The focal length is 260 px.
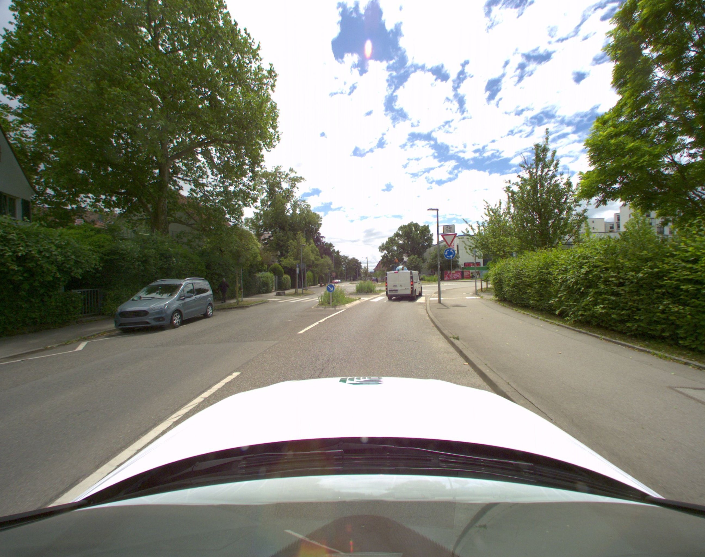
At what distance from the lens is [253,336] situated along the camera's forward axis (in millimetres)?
7151

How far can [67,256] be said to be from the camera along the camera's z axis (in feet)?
28.3

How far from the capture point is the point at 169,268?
13.7 m

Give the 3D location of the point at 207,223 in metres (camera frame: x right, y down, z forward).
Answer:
(-11.71, -4.17, 20.66)

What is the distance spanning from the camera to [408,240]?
2860 inches

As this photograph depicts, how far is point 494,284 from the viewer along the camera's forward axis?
13466mm

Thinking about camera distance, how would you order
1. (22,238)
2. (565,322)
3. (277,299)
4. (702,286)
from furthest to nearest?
(277,299), (22,238), (565,322), (702,286)

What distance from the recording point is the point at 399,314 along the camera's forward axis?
10883 millimetres

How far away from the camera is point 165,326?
345 inches

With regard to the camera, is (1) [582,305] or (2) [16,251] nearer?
(1) [582,305]

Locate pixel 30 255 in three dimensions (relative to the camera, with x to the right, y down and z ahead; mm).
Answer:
(-9484, -624, 7648)

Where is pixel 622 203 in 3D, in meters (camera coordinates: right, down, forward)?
(6.39, -1.75, 6.35)

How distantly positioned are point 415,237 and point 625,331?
66382mm

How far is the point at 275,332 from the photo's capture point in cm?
748

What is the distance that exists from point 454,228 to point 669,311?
993 cm

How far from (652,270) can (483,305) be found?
285 inches

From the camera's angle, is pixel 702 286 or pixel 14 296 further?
pixel 14 296

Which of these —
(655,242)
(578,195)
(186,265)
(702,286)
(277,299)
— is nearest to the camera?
(702,286)

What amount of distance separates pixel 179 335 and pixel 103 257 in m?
6.08

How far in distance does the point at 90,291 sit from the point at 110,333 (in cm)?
340

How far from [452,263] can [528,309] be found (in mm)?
47194

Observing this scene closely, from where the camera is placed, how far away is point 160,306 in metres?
8.71

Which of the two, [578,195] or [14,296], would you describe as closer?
[578,195]
